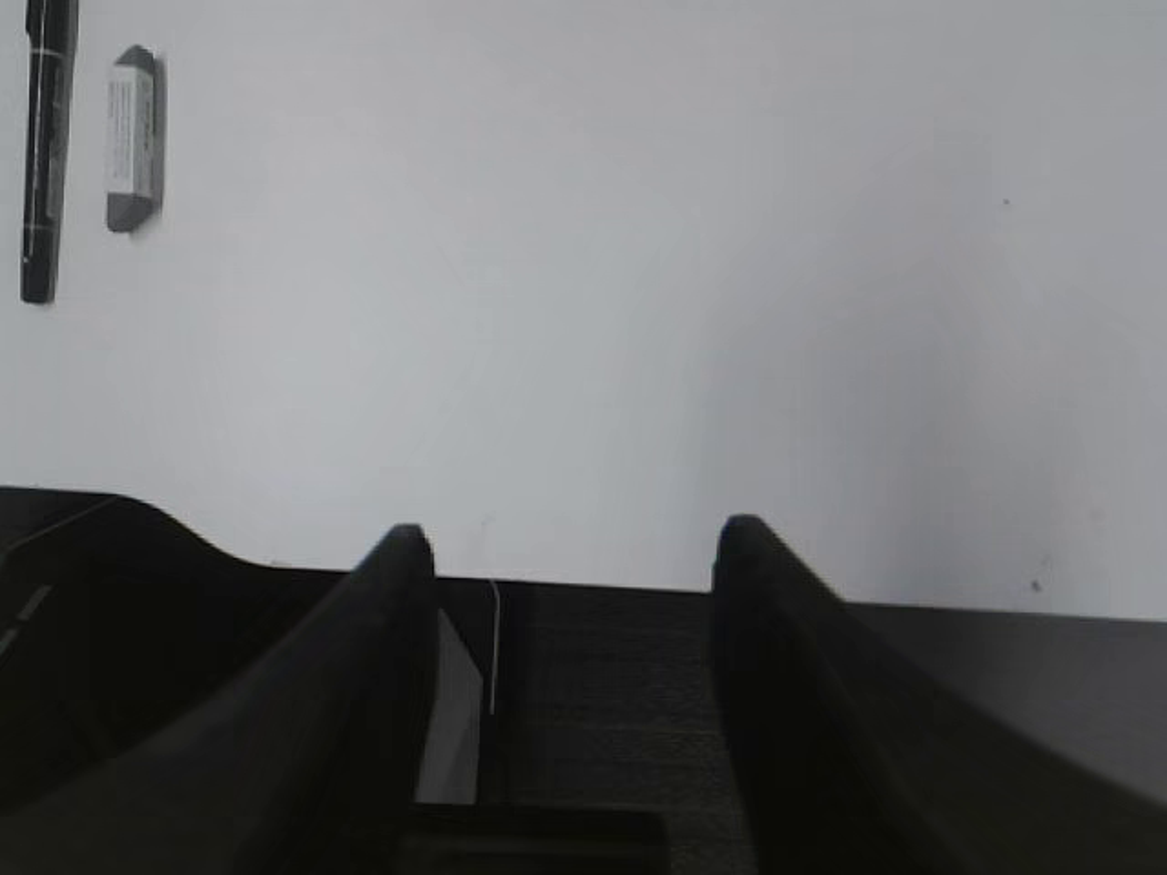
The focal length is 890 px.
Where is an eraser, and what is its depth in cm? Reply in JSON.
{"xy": [128, 137], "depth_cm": 31.2}
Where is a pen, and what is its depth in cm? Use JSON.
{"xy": [41, 148], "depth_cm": 31.8}
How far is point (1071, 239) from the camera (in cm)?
33.6
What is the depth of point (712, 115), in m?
0.329
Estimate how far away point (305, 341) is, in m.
0.332
